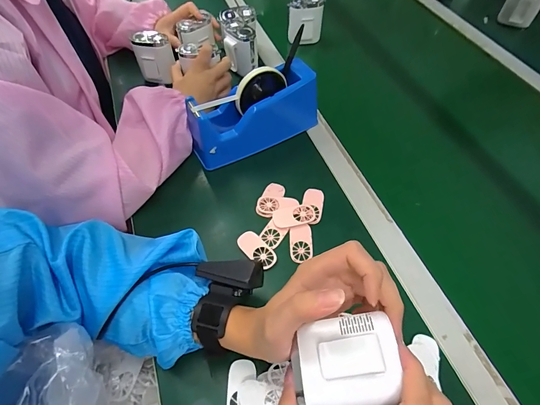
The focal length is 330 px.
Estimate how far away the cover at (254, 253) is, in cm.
42.6
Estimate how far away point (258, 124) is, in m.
0.476
